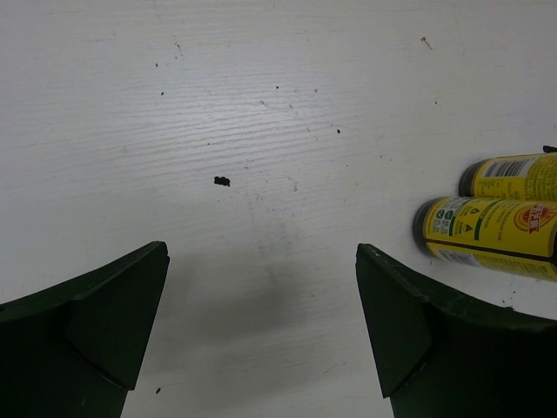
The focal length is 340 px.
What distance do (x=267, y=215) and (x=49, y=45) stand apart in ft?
0.544

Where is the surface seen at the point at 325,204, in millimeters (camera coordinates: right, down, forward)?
(36, -5, 232)

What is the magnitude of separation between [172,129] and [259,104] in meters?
0.058

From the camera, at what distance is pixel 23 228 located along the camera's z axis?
0.202 meters

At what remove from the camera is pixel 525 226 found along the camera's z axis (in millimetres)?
158

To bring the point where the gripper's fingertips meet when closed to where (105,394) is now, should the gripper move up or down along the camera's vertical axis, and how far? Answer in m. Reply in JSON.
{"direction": "down", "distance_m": 0.036}

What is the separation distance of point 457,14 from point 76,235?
0.981 ft

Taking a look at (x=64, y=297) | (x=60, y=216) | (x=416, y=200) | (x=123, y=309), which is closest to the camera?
(x=64, y=297)

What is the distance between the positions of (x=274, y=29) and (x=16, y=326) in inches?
8.56

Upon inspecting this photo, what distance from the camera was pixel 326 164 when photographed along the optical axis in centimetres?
23.1

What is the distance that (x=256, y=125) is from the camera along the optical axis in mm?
222

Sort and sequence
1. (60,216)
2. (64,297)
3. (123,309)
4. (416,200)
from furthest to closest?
(416,200) → (60,216) → (123,309) → (64,297)

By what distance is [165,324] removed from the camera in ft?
0.713

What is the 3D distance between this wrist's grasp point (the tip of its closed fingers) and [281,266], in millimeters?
82

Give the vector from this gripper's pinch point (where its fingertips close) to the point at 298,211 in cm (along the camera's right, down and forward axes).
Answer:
(2.3, -1.7, 7.9)

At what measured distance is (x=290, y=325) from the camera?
9.08 inches

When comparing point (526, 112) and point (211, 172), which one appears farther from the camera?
point (526, 112)

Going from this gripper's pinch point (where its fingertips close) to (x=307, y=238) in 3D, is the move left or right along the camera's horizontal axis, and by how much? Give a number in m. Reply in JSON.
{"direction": "right", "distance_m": 0.029}

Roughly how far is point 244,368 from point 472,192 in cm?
19.7

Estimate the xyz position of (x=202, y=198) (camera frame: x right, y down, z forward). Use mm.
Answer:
(-44, -8, 218)

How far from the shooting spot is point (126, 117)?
0.684ft

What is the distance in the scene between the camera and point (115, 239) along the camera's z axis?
0.210 metres

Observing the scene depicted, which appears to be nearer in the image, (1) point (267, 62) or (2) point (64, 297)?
(2) point (64, 297)

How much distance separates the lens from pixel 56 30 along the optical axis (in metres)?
0.200

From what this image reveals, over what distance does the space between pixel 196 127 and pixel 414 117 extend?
15.1 cm

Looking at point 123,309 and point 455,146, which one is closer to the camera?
point 123,309

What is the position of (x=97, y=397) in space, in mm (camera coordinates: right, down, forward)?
(-48, 51, 92)
